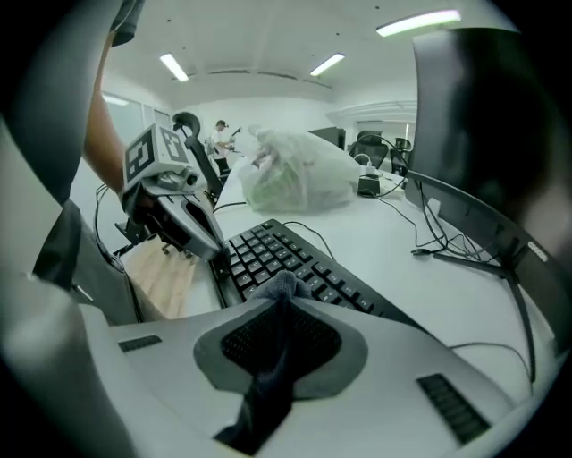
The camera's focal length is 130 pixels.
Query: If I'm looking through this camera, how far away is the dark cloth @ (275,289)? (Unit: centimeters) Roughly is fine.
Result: 10 centimetres
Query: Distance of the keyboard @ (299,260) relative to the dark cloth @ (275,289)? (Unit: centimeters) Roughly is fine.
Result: 6 centimetres
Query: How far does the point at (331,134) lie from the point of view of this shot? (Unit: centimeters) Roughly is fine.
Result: 60 centimetres
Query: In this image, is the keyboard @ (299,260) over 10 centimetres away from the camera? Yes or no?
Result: yes
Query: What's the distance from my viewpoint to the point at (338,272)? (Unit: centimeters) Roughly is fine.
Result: 14 centimetres
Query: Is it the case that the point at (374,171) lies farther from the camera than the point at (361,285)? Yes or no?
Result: yes
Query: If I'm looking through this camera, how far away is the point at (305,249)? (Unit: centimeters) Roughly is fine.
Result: 18 centimetres
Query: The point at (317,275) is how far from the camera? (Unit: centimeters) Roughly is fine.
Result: 14 centimetres
